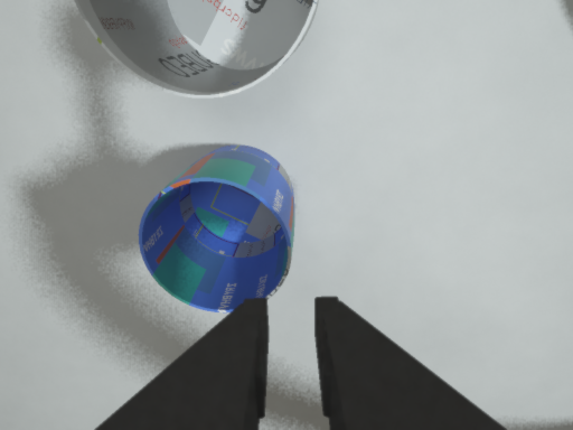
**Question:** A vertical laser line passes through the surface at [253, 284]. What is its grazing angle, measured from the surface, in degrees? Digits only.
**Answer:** 1

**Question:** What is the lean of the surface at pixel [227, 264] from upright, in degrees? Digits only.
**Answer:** 3

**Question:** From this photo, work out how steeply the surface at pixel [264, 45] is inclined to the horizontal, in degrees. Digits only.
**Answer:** 0

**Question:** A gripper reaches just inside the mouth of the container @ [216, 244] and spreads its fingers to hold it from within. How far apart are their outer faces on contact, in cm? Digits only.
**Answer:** 7

